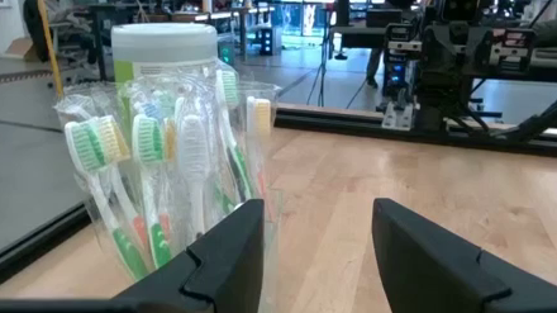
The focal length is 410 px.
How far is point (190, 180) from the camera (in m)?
0.24
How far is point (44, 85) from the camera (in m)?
4.87
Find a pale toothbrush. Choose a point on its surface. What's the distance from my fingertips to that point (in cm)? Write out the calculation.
Where the fingertips would meet: pixel (317, 212), depth ≈ 11.0 cm
Pale toothbrush: pixel (193, 141), depth ≈ 23.7 cm
Forward = object depth − fingertip depth = 23.7 − 11.0 = 12.7 cm
Right of the fingertips ≈ -6.0 cm
Down from the fingertips ≈ -1.9 cm
Distance = √(forward² + right² + down²) = √(12.7² + (-6.0)² + (-1.9)²) = 14.2 cm
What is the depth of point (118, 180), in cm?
23.8
